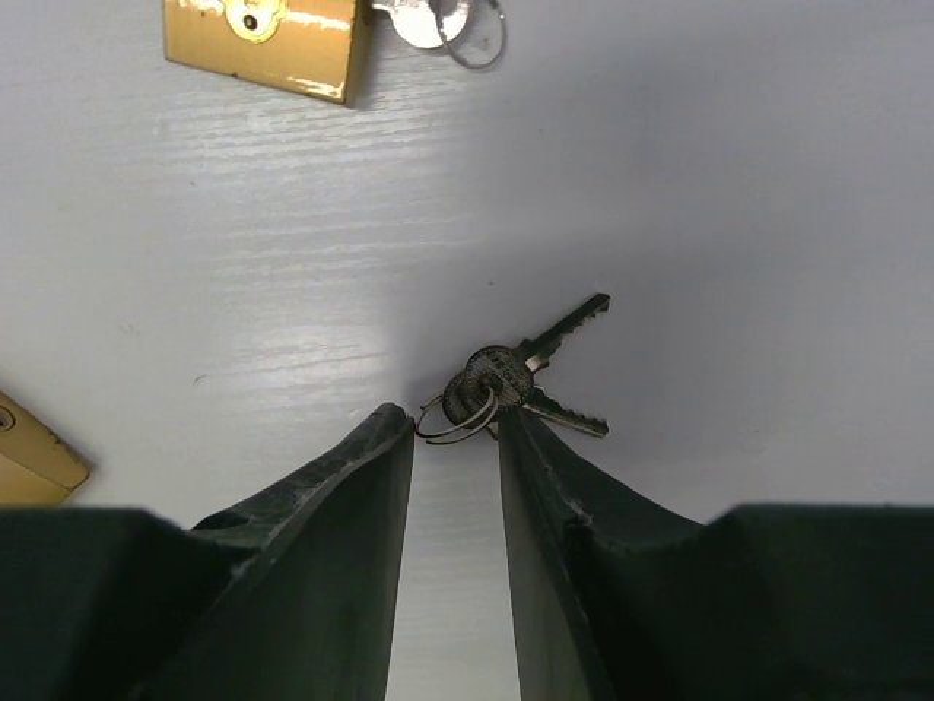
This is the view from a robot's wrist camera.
the brass padlock seen at (302, 47) along-axis offset from the gripper tips: 4.1 cm
the brass padlock seen at (302, 47) left/right from fingers: 3.1 cm to the left
